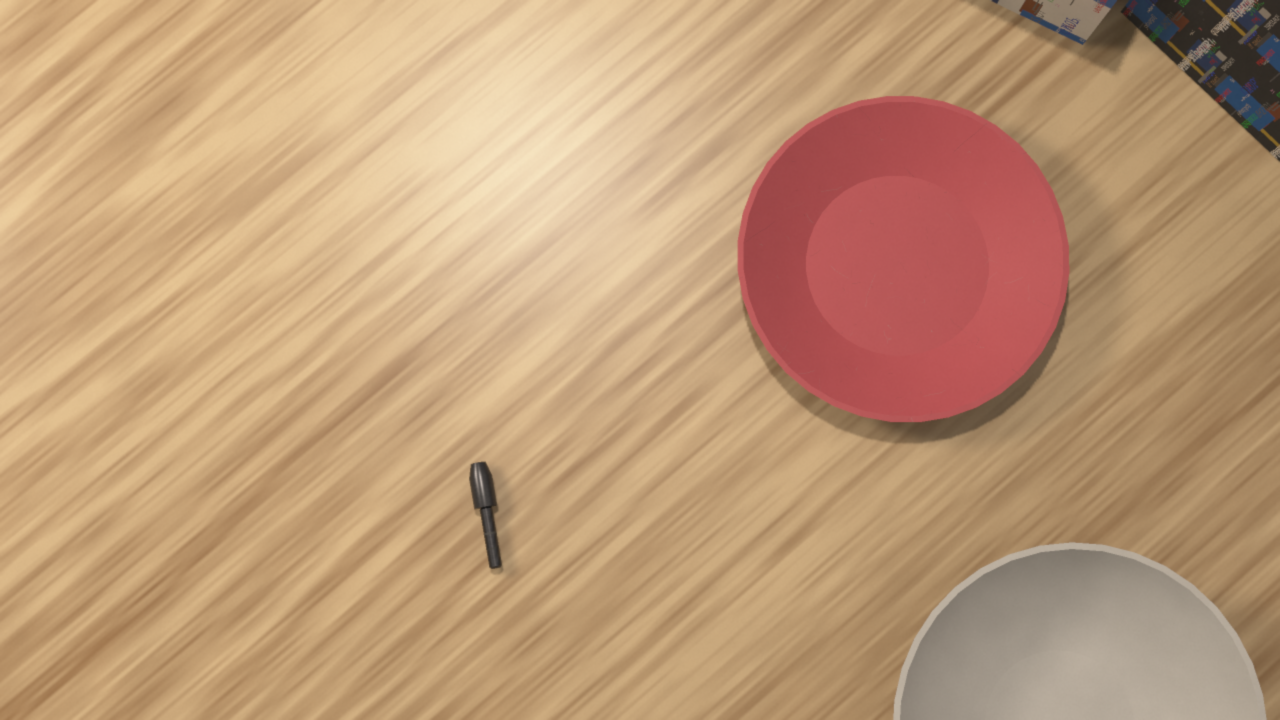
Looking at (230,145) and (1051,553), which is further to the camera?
(230,145)

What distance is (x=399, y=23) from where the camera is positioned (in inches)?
37.26

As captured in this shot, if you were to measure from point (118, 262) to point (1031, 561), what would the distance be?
0.467 meters

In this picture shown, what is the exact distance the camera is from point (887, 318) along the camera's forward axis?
922 mm

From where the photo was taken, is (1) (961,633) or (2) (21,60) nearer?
(1) (961,633)

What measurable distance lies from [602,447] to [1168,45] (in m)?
0.347

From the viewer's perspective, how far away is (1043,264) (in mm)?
911

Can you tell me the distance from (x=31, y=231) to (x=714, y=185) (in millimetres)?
341

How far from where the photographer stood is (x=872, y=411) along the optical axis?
895 mm

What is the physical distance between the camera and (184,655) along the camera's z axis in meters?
0.902

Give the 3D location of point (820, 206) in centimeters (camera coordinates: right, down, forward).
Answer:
(9.0, -7.6, 92.8)

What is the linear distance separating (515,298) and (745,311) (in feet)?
0.375

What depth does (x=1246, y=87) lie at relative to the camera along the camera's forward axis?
90.4 cm

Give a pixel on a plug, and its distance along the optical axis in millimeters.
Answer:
(485, 506), 902 millimeters

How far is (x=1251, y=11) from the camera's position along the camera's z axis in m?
0.845

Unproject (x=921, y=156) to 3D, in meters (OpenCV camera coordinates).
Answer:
(0.140, -0.101, 0.928)

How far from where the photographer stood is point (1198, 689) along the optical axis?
34.71 inches
